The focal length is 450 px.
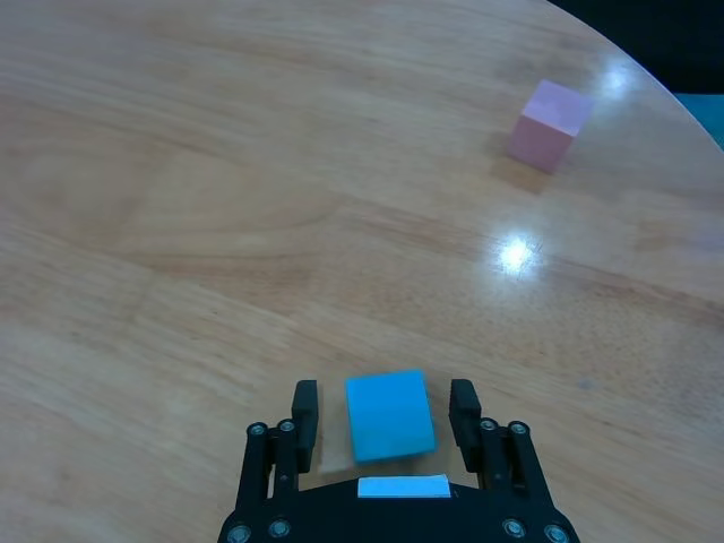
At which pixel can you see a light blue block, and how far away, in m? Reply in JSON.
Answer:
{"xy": [388, 414], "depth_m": 0.164}

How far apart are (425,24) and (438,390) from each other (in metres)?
0.247

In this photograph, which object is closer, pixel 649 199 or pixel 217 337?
pixel 217 337

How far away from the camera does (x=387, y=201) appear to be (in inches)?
9.50

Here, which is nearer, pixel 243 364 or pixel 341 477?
pixel 341 477

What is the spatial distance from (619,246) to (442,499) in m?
0.183

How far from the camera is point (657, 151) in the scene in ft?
0.833

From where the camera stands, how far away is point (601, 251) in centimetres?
22.6

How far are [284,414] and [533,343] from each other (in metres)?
0.118

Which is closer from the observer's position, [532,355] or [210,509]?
[210,509]

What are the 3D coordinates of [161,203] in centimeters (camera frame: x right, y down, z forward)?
(-10.7, -4.0, 24.3)

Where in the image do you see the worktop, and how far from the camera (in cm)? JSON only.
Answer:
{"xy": [226, 203], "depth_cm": 24.2}

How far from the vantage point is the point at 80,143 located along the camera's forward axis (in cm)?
26.2

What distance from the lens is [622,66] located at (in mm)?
283

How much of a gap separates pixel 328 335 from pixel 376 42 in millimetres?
205

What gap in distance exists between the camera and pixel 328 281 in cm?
22.1

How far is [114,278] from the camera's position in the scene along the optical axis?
8.78 inches

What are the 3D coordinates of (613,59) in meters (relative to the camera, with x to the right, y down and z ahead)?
(0.167, -0.141, 0.286)

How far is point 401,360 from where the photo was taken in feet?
0.669
